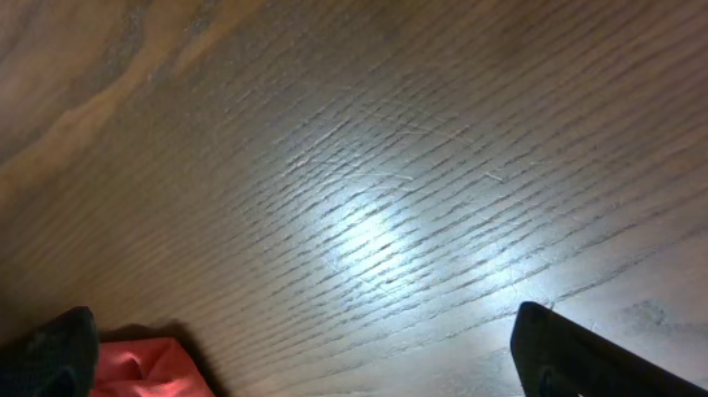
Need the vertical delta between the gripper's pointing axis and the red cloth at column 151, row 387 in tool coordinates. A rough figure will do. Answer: down 5 inches
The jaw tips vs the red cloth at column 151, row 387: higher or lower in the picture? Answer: higher
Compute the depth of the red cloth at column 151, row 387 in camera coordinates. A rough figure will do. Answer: 9 inches
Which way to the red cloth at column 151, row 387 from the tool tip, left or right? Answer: left
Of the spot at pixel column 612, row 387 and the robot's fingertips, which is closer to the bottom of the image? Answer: the spot at pixel column 612, row 387
